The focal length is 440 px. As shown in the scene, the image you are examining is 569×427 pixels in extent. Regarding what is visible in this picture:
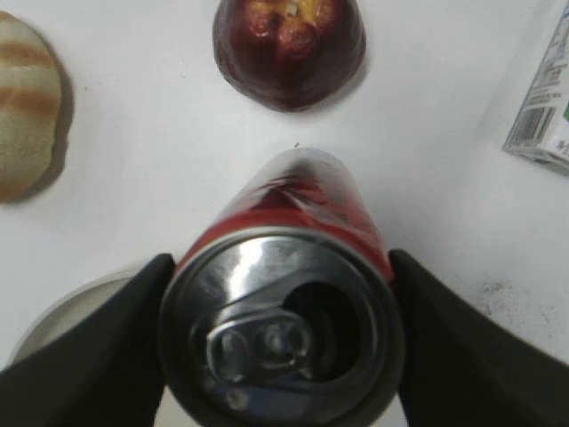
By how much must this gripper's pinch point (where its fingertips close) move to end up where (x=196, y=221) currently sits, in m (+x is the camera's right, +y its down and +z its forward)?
(-0.053, -0.011, 0.144)

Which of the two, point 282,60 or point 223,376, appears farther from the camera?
point 282,60

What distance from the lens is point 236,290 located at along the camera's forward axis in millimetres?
91

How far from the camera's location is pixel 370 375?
0.092 meters

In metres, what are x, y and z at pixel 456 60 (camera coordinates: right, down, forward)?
(0.094, -0.075, 0.242)

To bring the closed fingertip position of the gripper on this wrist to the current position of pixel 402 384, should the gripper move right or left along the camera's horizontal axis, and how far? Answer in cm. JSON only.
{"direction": "right", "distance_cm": 2.8}

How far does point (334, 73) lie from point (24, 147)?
16.8 centimetres

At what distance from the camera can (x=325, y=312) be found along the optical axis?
3.57 inches

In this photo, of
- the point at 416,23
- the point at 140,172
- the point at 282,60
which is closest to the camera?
the point at 282,60

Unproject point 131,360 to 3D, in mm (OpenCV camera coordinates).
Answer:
(-29, 31, 83)

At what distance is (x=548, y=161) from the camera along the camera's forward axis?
22.2 centimetres

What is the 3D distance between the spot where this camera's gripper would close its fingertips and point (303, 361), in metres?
0.032

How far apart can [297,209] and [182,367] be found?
4.2 cm

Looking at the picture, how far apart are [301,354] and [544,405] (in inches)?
1.78

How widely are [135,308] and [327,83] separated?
145 mm

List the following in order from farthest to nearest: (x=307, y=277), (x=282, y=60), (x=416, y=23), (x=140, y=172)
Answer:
(x=140, y=172), (x=416, y=23), (x=282, y=60), (x=307, y=277)

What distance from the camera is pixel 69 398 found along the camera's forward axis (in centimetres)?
6.1

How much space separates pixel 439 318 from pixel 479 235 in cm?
18.8

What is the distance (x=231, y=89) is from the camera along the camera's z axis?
25.4cm

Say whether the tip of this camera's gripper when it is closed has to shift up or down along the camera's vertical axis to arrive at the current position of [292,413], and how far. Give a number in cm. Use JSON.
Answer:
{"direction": "down", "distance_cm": 2.0}

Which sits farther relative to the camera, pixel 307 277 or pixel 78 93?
pixel 78 93

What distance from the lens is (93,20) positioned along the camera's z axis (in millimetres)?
254

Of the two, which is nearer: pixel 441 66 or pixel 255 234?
pixel 255 234

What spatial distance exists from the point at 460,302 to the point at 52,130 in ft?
0.782

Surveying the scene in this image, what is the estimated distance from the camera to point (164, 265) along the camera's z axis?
0.108 meters

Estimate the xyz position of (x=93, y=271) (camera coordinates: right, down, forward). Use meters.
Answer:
(-0.120, 0.046, 0.274)

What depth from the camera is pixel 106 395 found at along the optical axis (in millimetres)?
71
